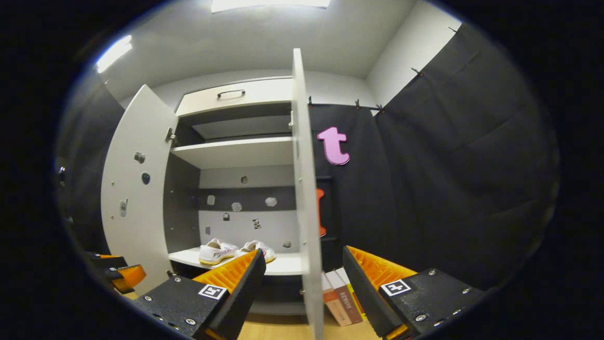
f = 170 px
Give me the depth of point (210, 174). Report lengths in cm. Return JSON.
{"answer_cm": 73.6}
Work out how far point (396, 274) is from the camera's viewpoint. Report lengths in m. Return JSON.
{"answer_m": 0.077}
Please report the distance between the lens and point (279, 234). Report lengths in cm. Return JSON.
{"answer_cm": 67.3}
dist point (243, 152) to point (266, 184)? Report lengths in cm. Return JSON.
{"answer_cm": 22.0}
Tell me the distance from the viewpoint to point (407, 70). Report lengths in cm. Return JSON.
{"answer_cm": 126.4}
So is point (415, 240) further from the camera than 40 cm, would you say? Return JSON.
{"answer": true}
